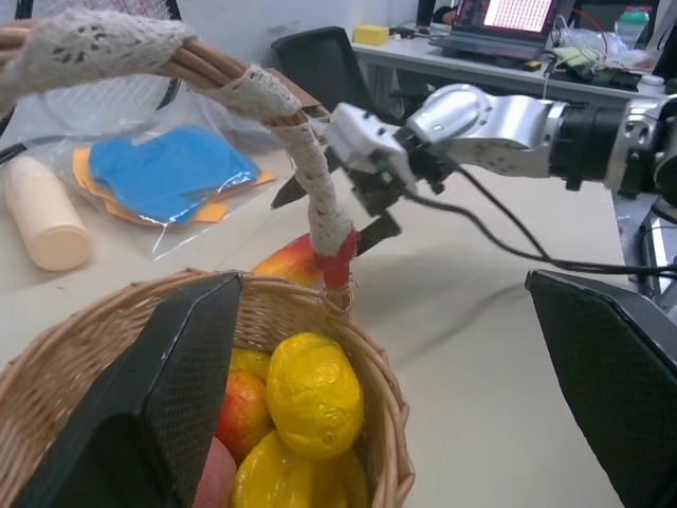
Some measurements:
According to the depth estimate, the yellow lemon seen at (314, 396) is 19.9 centimetres from the camera.
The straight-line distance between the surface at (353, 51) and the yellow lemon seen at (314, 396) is 115.6 centimetres.
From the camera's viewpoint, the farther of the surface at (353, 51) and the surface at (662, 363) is the surface at (353, 51).
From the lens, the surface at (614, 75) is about 105.8 centimetres away.
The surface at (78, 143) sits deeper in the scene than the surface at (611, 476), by 44.8 centimetres.
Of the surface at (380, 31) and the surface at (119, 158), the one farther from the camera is the surface at (380, 31).
